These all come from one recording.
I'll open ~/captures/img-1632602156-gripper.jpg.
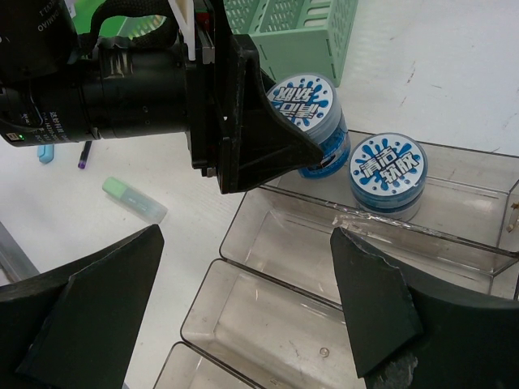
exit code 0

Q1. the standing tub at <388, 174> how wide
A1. around 6.0 cm

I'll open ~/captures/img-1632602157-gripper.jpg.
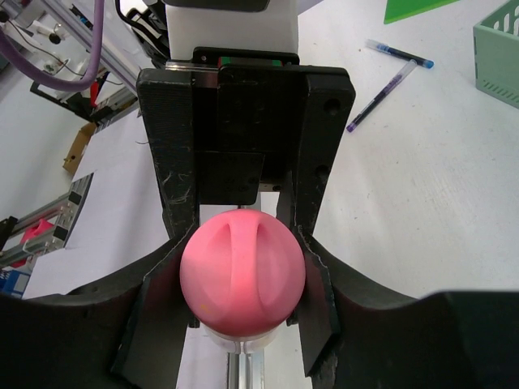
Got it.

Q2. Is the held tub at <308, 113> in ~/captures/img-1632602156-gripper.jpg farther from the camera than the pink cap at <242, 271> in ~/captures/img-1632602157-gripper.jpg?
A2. yes

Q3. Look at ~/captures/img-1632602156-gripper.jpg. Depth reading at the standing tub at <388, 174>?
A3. around 26.1 cm

